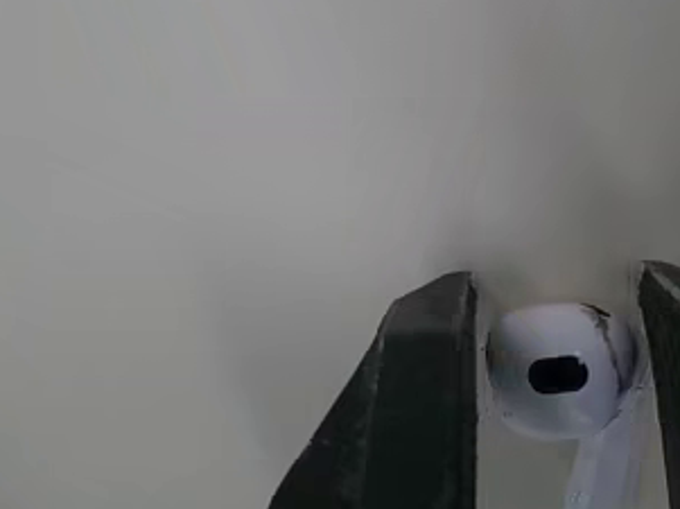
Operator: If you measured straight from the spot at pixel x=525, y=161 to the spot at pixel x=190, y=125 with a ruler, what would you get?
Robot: I get 0.038 m.
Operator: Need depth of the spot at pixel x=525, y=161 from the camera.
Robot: The spot at pixel x=525, y=161 sits about 0.096 m away.
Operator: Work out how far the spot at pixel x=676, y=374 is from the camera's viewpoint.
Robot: Depth: 0.080 m.
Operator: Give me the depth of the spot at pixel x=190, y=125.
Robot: Approximately 0.104 m.
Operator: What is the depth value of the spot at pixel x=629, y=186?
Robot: 0.096 m.
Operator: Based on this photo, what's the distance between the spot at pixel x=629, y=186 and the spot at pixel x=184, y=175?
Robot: Somewhere around 0.051 m.
